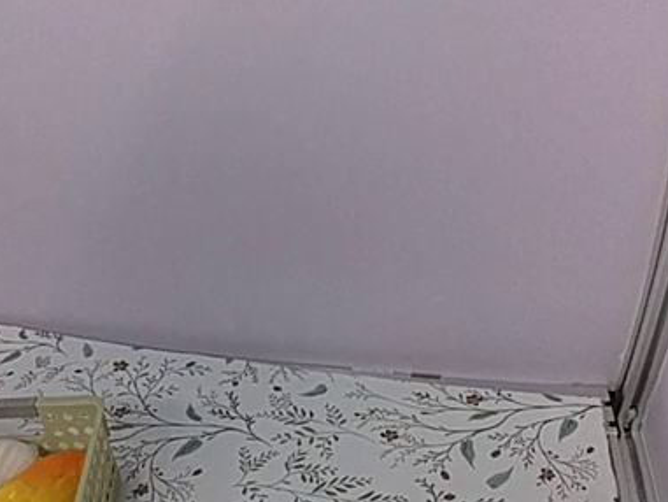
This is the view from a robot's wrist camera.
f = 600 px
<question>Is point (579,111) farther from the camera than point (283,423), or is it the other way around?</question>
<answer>Point (283,423).</answer>
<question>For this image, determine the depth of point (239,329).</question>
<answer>62.0 cm.</answer>
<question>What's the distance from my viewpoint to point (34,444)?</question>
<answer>44.0 cm.</answer>
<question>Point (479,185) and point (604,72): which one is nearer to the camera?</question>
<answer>Point (604,72).</answer>
